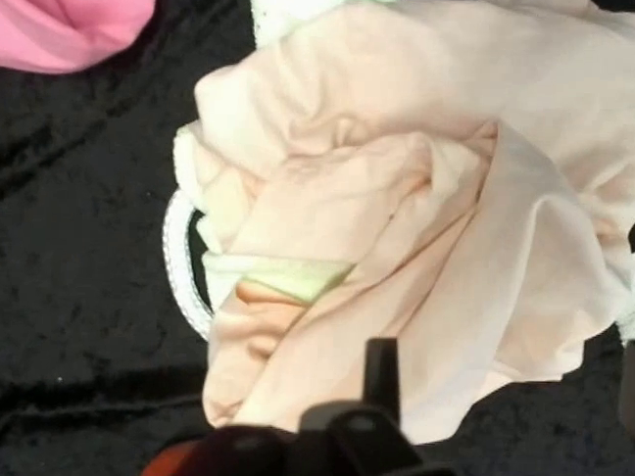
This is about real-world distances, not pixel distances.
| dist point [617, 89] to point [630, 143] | 33 millimetres |
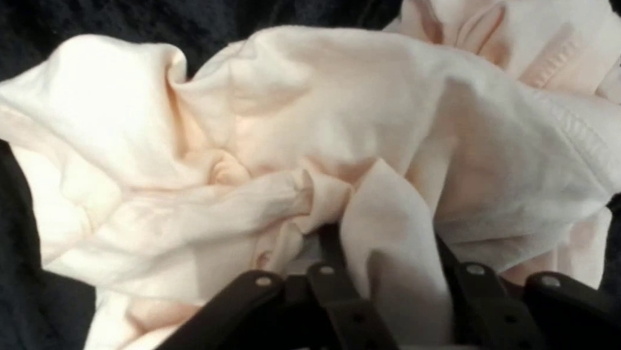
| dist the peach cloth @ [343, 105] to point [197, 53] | 74 millimetres |
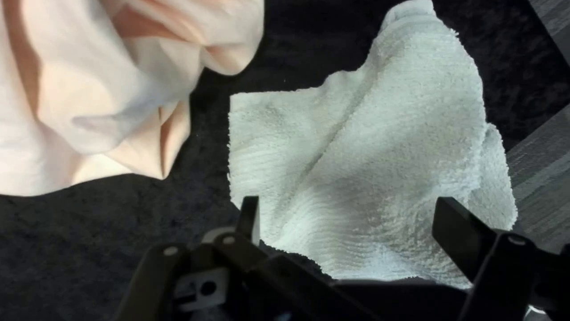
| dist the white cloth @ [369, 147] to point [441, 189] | 46 millimetres |
